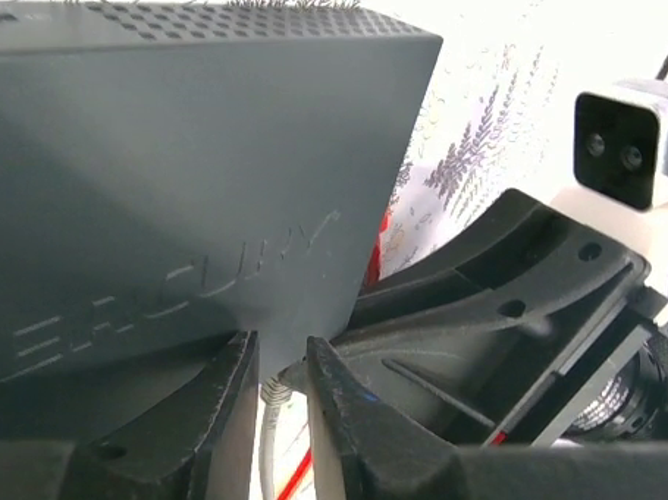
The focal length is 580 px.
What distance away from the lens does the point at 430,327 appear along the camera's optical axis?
0.652 feet

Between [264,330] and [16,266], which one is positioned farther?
[264,330]

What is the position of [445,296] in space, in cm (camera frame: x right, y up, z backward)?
(4.2, -1.8, -22.3)

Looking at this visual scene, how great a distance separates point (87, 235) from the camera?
89mm

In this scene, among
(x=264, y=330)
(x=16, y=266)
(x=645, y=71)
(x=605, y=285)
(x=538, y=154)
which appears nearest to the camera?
(x=16, y=266)

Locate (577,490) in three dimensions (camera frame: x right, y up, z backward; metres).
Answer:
(0.013, -0.013, -0.032)

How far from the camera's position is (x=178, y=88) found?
0.09 metres

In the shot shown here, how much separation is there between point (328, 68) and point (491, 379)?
0.15 metres

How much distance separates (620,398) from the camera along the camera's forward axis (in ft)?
0.78

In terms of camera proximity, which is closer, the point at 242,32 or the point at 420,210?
the point at 242,32

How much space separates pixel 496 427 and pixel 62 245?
0.565 feet

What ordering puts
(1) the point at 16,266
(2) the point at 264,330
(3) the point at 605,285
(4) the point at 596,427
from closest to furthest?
(1) the point at 16,266 → (2) the point at 264,330 → (3) the point at 605,285 → (4) the point at 596,427

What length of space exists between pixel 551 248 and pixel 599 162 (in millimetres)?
49

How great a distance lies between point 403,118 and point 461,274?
0.300 ft

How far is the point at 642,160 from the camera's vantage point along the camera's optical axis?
8.81 inches

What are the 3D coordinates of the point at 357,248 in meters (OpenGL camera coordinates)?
(0.007, 0.000, -0.171)

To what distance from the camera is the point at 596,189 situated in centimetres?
24.7

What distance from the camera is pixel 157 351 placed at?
0.391 ft

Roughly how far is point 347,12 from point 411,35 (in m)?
0.02

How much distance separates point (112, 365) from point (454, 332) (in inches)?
4.83

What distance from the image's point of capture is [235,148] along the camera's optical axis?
0.11 m

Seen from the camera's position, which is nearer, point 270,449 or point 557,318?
point 557,318

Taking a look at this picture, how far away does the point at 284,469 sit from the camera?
301 millimetres
